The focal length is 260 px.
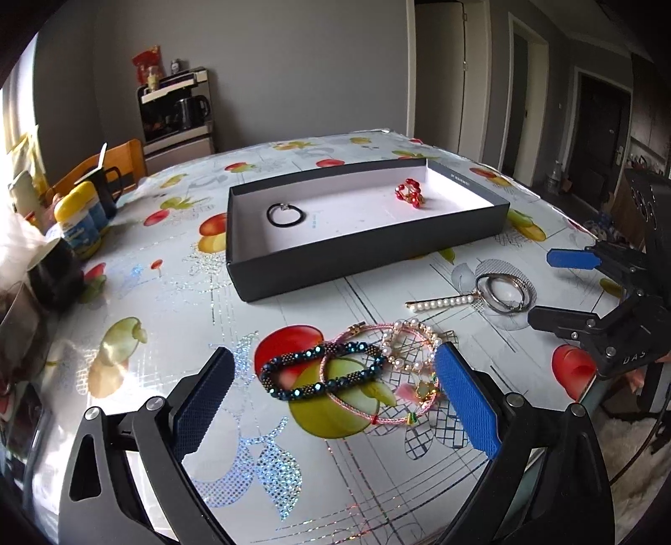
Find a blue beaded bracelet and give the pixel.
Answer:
(302,391)

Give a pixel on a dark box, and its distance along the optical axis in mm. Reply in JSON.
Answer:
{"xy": [369, 260], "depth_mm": 213}

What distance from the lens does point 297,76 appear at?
1.13 meters

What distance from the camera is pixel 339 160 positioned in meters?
0.48

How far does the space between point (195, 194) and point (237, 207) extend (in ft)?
0.56

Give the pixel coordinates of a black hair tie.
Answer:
(285, 214)

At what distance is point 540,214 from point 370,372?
0.38 m

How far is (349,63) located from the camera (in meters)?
1.16

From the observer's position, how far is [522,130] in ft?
7.20

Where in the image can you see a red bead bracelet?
(409, 193)

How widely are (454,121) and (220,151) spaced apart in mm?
2073

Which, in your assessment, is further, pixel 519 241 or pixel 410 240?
pixel 519 241

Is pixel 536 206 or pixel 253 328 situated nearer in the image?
pixel 253 328

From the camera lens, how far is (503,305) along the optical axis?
18.0 centimetres

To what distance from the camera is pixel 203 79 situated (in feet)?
3.02

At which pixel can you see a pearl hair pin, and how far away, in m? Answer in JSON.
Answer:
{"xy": [440, 302], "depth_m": 0.184}

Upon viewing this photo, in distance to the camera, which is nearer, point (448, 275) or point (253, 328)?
point (253, 328)

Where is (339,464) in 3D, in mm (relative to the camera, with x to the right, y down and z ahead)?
(2, 96, 107)

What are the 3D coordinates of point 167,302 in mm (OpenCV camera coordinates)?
(-155, 23, 201)

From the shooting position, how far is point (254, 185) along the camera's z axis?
29.6cm

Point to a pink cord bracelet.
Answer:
(377, 415)

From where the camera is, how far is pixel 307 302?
7.72 inches

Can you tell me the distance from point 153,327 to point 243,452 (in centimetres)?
13.6
